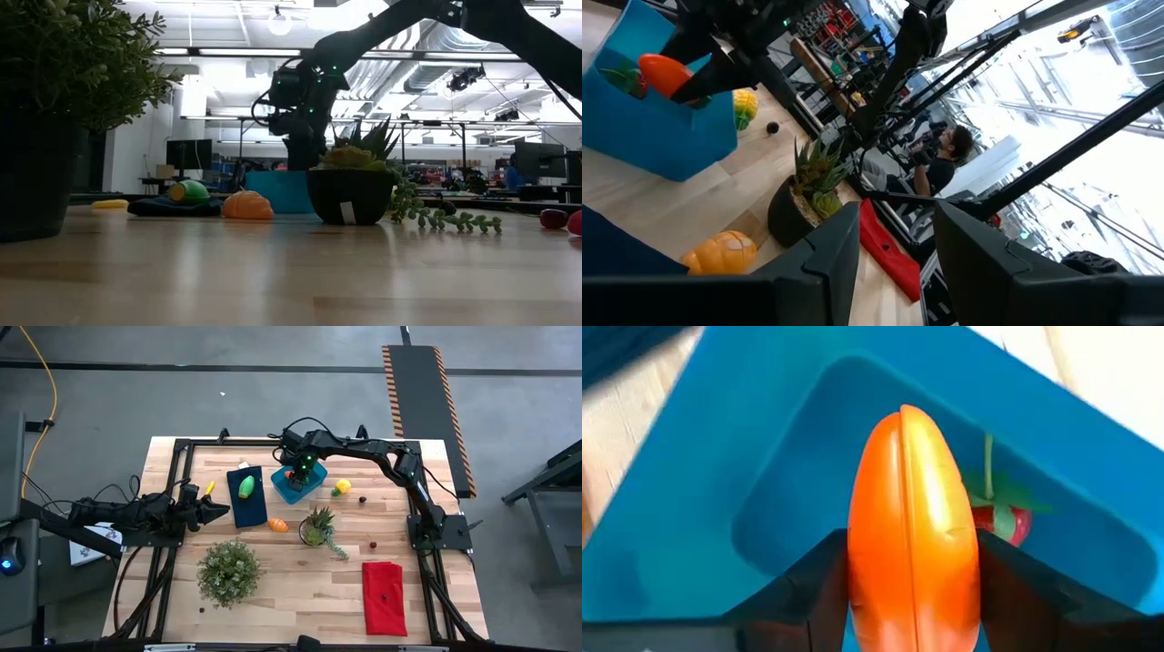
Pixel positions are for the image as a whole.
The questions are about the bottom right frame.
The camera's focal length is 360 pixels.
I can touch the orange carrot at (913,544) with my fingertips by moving 3 millimeters left, 15 millimeters up and 25 millimeters back.
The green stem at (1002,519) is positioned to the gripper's right.
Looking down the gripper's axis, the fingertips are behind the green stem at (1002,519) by 27 millimeters.
